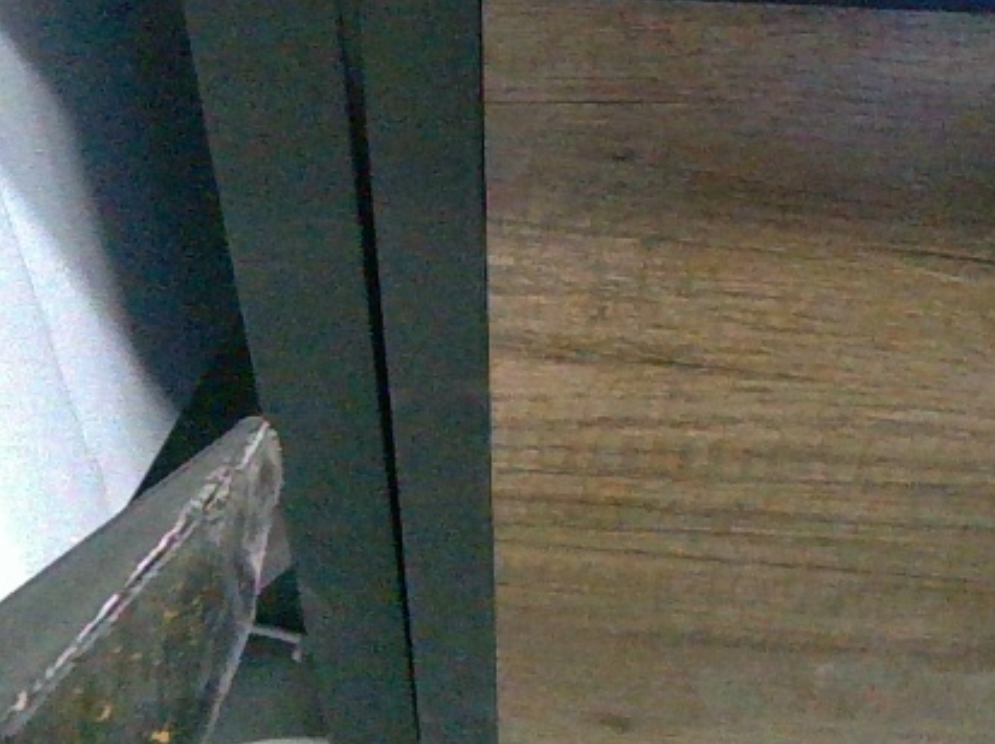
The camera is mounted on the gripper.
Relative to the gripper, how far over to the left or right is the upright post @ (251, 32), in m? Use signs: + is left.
+0.080
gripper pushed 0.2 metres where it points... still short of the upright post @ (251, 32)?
No
